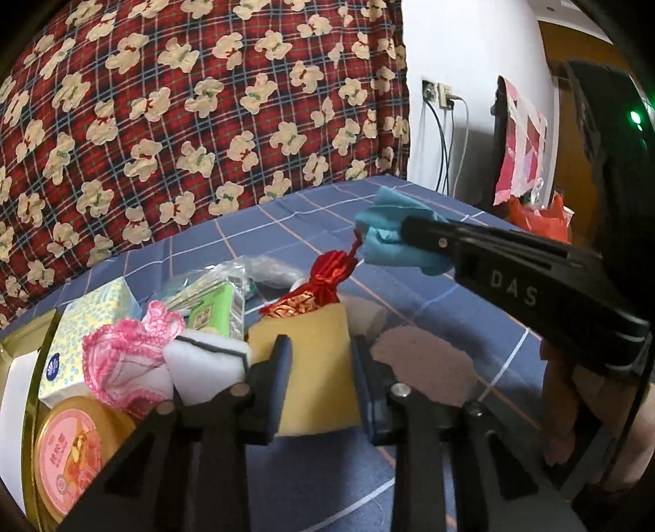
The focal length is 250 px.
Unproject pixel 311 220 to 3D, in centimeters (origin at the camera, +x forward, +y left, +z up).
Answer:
(38.5, 1.4, 9.3)

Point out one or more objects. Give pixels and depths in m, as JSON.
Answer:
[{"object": "yellow sponge", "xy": [310, 368], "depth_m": 0.111}]

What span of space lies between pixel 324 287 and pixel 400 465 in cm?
13.4

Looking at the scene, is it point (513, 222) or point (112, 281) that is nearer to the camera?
point (112, 281)

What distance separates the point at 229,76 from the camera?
311mm

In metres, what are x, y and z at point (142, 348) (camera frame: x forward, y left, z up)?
(0.111, 0.100, -0.038)

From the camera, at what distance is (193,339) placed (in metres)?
0.130

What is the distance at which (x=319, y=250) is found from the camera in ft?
1.012

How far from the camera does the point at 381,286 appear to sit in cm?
24.4

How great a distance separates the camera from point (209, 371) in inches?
4.34

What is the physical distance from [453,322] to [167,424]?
21.5 centimetres

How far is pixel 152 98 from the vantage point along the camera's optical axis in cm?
25.3

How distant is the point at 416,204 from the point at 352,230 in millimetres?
208

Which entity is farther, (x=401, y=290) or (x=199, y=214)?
(x=199, y=214)

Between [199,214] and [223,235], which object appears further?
[199,214]

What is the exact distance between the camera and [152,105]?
261 millimetres

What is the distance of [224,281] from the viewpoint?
220mm

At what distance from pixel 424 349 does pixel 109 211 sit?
48.7 cm
